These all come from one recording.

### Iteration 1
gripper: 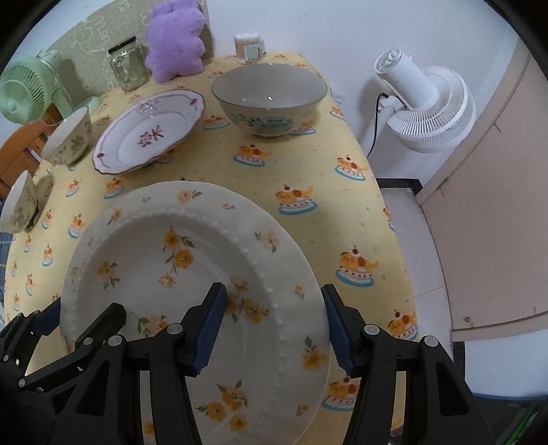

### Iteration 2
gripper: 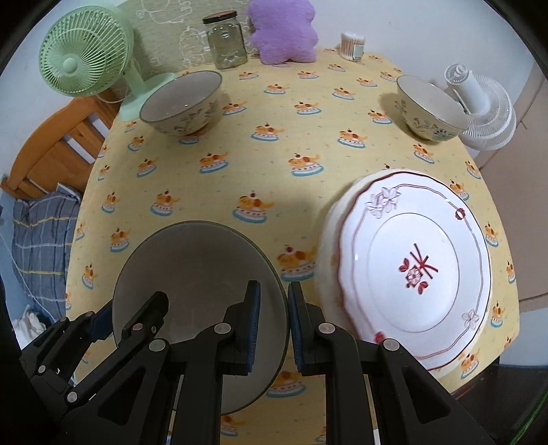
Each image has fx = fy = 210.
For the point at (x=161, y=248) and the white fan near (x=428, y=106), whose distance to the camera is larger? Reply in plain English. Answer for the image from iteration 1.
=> It would be the white fan near (x=428, y=106).
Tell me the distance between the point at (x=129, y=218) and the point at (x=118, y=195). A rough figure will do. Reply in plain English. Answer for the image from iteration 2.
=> Somewhere around 6 cm.
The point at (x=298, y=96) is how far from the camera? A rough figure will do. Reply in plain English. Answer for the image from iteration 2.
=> I'd say 29 cm.
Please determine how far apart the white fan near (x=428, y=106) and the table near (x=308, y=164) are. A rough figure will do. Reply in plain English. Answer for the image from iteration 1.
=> I'd say 42 cm.
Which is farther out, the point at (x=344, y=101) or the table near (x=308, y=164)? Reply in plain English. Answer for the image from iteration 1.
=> The point at (x=344, y=101), it's more distant.
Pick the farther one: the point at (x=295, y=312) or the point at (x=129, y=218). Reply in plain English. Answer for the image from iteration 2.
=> The point at (x=129, y=218), by depth.
